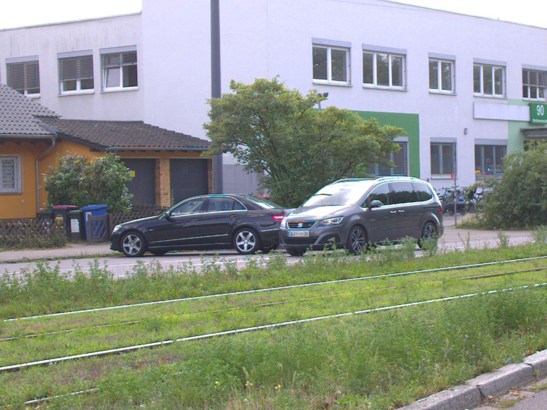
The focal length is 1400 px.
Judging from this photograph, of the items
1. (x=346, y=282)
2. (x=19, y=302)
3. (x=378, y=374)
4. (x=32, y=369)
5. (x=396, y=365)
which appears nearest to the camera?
(x=378, y=374)

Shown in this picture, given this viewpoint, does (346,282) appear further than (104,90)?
No

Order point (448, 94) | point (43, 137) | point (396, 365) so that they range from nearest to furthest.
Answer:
point (396, 365), point (43, 137), point (448, 94)

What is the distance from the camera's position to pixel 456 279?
68.8ft

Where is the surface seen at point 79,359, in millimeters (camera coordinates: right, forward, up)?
(-1639, 11865, -1299)

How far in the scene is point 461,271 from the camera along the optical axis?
2288cm

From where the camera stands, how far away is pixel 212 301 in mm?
17526

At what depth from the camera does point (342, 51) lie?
56.6m

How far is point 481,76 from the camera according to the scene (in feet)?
215

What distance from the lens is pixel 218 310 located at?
16242mm

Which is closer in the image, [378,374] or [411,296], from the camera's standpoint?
[378,374]

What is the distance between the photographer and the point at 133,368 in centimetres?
1142

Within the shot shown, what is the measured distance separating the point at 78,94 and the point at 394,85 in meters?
13.5

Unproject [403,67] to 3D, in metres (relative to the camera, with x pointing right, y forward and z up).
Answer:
(5.61, 60.36, 5.89)

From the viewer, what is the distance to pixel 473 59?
6488 cm

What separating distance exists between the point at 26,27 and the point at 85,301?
45997 millimetres

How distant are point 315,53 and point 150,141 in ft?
34.8

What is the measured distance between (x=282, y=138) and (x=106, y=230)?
5.60 meters

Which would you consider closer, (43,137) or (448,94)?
(43,137)

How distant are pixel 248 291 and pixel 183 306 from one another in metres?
2.39

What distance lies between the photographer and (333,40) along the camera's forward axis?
184 feet

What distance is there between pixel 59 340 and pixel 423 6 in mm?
49688

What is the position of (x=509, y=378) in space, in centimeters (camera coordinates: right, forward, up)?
(160, 946, -117)
